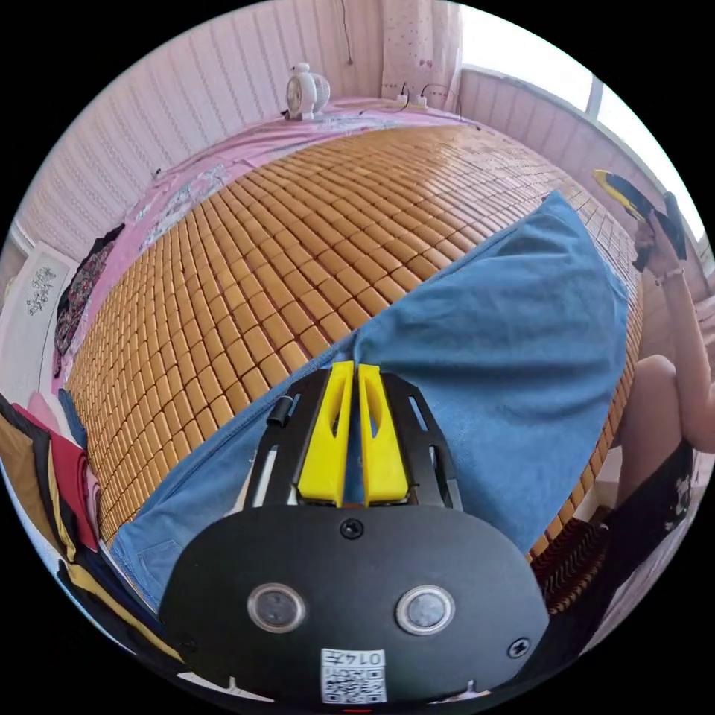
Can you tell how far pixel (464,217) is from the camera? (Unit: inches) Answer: 11.0
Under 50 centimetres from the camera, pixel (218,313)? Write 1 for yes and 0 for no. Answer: 1
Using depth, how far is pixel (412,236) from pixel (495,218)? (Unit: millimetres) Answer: 185
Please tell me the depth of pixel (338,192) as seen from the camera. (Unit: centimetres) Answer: 31.5
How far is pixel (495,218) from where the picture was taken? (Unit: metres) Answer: 0.278
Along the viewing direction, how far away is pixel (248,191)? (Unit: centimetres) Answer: 35.2
